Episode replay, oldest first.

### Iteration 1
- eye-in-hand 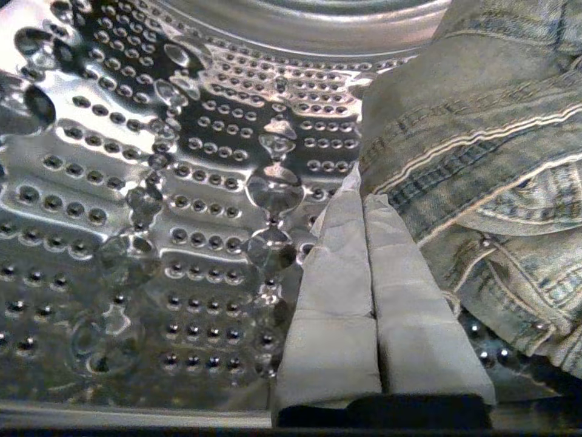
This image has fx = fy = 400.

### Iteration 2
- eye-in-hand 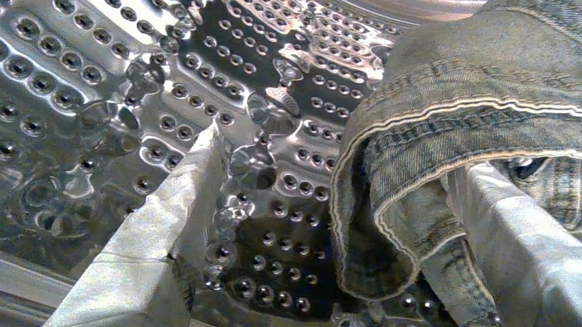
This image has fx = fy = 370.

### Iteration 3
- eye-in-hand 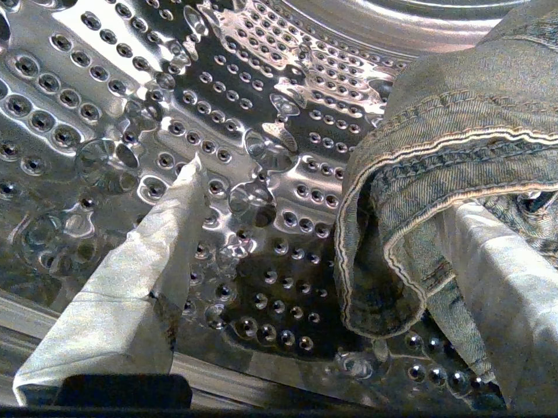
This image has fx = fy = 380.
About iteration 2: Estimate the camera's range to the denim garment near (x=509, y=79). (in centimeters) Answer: 13.1 centimeters
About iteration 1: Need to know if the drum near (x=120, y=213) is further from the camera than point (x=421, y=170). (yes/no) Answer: Yes
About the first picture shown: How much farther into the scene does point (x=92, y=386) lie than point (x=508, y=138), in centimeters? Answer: 6.5 centimeters
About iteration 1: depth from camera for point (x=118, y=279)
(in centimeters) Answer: 23.4 centimeters
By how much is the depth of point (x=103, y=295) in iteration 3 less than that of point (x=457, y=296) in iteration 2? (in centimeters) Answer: 10.5 centimeters
